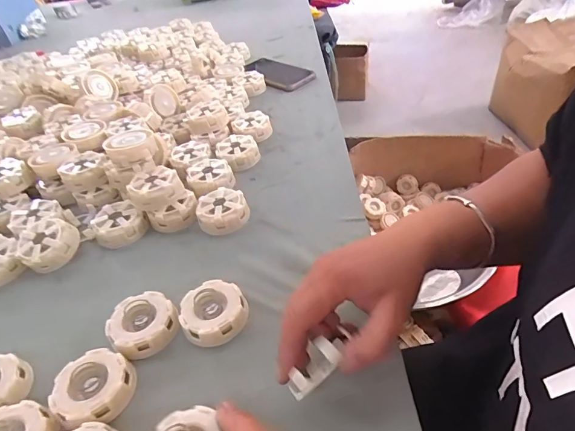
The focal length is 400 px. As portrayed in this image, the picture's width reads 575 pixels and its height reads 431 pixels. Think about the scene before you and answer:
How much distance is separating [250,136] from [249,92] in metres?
0.18

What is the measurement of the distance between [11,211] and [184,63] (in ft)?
1.49

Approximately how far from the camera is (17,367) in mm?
356

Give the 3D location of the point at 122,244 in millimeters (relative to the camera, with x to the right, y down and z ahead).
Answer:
(-194, 34, 482)

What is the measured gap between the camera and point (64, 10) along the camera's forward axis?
117.3 centimetres

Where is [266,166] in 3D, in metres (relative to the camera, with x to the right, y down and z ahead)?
(-0.030, -0.071, 0.577)

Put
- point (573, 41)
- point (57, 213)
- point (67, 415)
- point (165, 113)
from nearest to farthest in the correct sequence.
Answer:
point (67, 415) < point (57, 213) < point (165, 113) < point (573, 41)

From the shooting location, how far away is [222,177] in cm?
52.6

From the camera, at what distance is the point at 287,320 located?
290 millimetres

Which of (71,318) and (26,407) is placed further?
(71,318)

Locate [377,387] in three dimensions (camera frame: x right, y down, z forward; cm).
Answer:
(7.3, 14.0, 31.6)

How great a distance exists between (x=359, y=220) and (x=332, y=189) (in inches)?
2.67

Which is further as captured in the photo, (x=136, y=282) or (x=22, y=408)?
(x=136, y=282)

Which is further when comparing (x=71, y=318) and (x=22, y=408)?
(x=71, y=318)

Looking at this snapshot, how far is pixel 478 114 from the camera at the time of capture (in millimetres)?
1793

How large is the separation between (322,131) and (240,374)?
1.306 feet

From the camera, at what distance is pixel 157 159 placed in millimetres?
553

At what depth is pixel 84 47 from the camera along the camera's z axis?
0.94 meters

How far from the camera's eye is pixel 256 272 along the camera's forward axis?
425mm

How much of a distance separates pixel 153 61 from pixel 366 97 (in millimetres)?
1262

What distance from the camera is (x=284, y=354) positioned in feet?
0.96

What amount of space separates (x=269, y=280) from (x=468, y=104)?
69.61 inches

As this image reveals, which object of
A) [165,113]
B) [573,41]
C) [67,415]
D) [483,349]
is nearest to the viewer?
[67,415]
